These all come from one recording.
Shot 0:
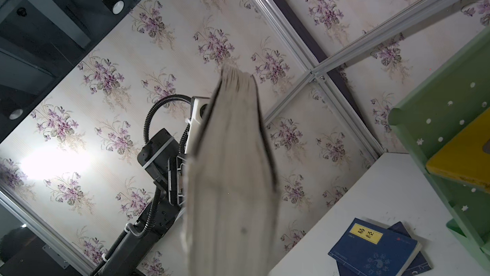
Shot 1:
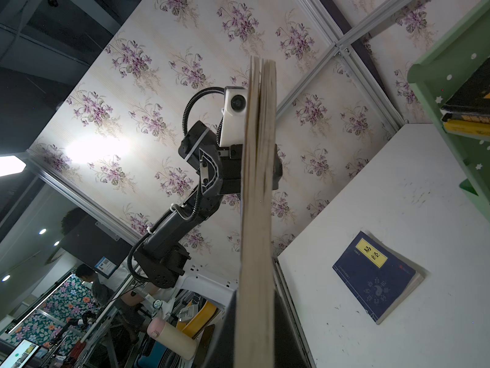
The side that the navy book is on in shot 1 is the right.
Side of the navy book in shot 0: right.
